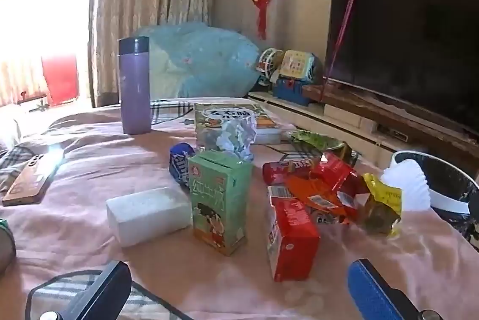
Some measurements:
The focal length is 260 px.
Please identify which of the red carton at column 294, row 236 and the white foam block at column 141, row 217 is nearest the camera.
red carton
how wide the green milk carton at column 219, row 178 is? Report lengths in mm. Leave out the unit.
58
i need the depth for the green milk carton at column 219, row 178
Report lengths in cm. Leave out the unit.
23.3
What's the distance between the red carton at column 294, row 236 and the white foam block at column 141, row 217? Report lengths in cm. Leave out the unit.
15.8
